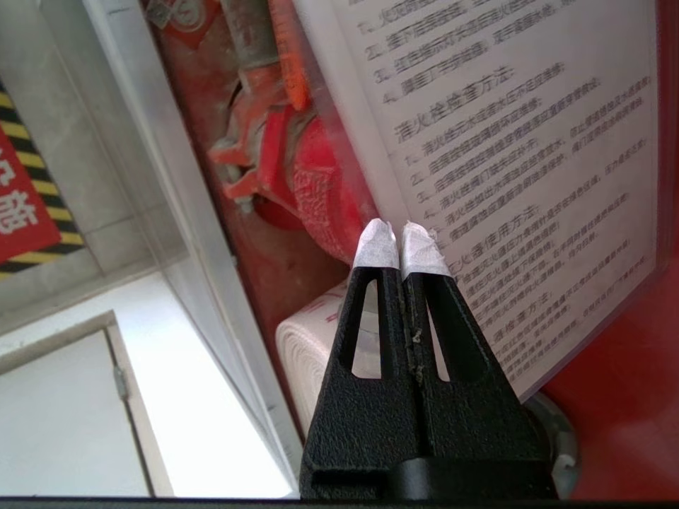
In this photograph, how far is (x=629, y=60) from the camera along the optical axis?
0.496 ft

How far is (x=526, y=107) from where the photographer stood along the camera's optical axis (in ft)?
0.437

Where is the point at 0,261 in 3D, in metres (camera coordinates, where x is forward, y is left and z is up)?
(1.311, 0.949, -0.021)

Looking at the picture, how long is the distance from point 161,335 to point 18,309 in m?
0.660

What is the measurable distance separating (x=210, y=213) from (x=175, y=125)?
7.0 cm

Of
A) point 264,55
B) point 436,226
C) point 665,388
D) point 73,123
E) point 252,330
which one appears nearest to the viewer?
point 436,226

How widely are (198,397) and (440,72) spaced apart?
803 mm

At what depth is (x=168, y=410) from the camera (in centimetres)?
80.1

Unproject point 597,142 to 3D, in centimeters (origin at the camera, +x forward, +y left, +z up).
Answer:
(15.3, -8.9, 3.9)

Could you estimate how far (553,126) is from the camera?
0.140 meters

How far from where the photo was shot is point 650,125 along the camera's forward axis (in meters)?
0.170

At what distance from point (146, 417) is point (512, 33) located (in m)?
0.850

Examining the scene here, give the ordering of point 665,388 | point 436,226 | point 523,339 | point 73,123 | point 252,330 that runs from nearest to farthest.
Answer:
point 436,226 < point 523,339 < point 665,388 < point 252,330 < point 73,123

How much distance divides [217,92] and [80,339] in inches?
41.86

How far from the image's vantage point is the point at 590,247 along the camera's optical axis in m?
0.168

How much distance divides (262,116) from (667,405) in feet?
1.019

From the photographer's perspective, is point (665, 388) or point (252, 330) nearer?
point (665, 388)

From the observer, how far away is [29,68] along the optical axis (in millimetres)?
1173

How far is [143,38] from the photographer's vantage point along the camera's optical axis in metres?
0.309

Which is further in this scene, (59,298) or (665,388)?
(59,298)

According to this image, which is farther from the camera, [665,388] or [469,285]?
[665,388]

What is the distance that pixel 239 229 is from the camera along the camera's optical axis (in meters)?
0.400

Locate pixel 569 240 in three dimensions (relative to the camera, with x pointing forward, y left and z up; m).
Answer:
(0.160, -0.083, 0.005)
